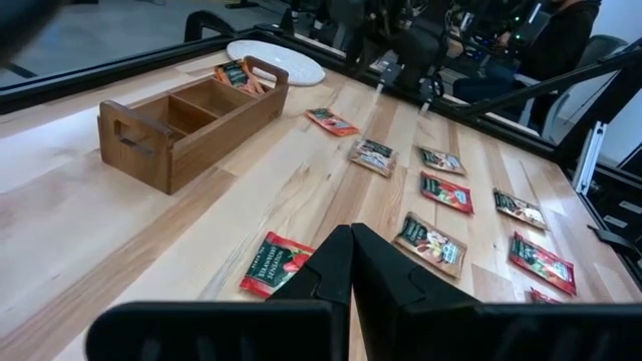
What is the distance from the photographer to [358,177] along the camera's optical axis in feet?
1.363

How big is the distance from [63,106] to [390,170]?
39.5 cm

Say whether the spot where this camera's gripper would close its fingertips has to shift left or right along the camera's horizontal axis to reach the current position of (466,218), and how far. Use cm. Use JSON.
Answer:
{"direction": "right", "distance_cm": 17.5}

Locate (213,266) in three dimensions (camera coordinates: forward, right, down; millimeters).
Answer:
(255, -86, 65)

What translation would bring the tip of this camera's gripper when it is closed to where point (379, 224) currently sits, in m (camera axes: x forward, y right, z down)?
(0.247, 0.052, 0.025)

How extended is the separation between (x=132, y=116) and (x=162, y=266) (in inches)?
4.91

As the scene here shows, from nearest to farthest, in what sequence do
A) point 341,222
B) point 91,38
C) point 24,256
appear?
1. point 24,256
2. point 341,222
3. point 91,38

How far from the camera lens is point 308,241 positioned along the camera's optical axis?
30.5cm

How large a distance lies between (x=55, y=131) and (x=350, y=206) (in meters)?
0.308

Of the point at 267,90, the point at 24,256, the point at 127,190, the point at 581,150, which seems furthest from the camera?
the point at 581,150

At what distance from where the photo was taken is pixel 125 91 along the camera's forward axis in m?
0.412

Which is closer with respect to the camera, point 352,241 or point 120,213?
point 352,241

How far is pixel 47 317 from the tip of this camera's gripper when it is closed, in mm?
205

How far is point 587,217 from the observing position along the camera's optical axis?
53.0 centimetres

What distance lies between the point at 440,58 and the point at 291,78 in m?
0.306

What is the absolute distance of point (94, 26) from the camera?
2.540m

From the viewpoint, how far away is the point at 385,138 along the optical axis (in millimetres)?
532

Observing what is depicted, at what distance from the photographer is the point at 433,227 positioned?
1.234ft

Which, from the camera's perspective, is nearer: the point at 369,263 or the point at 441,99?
the point at 369,263

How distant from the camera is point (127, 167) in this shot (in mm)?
299

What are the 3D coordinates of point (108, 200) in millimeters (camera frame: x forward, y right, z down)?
(274, -182, 14)

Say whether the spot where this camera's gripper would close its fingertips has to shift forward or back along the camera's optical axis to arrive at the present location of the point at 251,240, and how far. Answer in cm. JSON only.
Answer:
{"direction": "forward", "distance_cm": 17.7}

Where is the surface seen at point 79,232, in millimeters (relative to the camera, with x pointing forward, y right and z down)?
(243, -184, 37)

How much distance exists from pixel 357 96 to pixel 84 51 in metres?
2.389

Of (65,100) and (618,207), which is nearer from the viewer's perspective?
(65,100)

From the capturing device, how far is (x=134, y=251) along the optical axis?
244 mm

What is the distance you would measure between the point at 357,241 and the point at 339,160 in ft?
1.142
